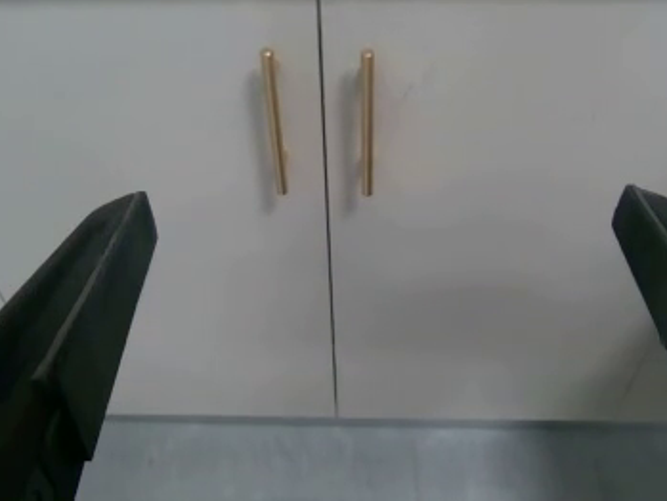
Looking at the spot at x=505, y=461 and the spot at x=255, y=161, the camera sits closer to the spot at x=255, y=161.
The estimated depth of the cabinet doors @ x=325, y=171 from the camera is 58.7 cm.
The spot at x=325, y=436 has a depth from the camera of 98.5 cm.
The distance separating the spot at x=325, y=436 and the cabinet doors @ x=325, y=171 is roughly 54.4 cm.
The vector from the spot at x=524, y=16 to the spot at x=48, y=27 has a length of 37.6 cm.
In this image, the depth of the spot at x=524, y=16 is roughly 47.4 cm.
The real-world distance between the spot at x=507, y=29 and the spot at x=505, y=461 is approximately 69.7 cm.
In this image, the depth of the spot at x=48, y=27 is roughly 48.9 cm.
